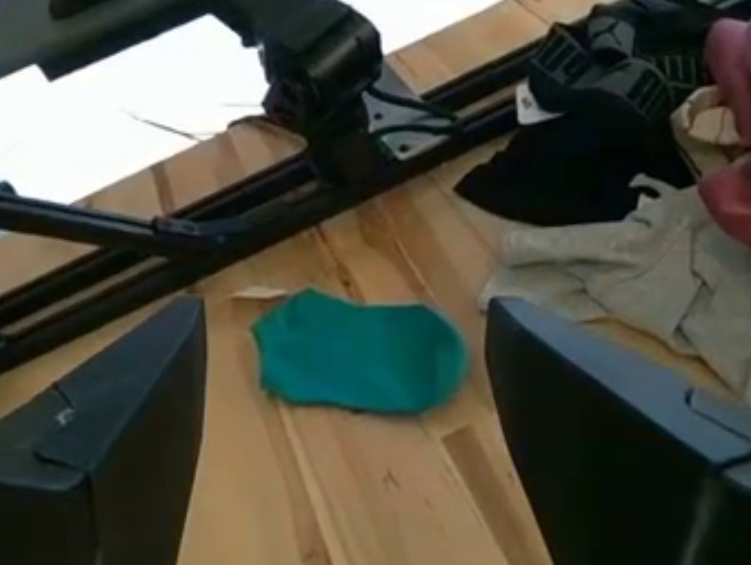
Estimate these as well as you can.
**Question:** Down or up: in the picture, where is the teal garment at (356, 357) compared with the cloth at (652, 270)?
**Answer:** down

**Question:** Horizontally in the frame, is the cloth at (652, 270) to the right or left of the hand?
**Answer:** right

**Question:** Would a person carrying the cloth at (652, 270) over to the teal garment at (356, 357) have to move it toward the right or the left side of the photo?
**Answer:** left

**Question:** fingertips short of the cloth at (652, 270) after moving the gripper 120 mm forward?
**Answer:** yes

